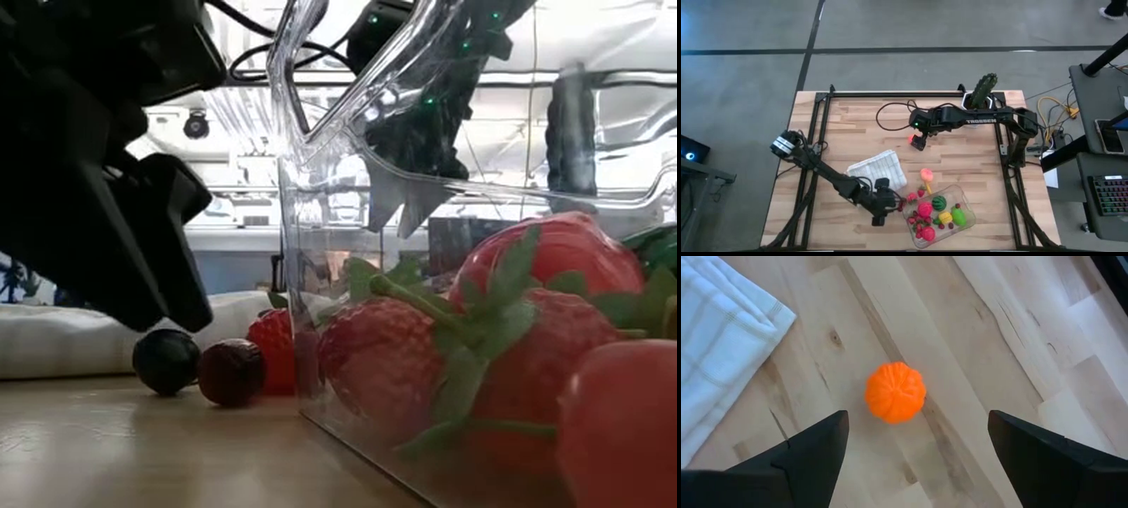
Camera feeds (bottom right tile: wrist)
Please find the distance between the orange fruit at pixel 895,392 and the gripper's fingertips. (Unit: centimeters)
7 centimetres.
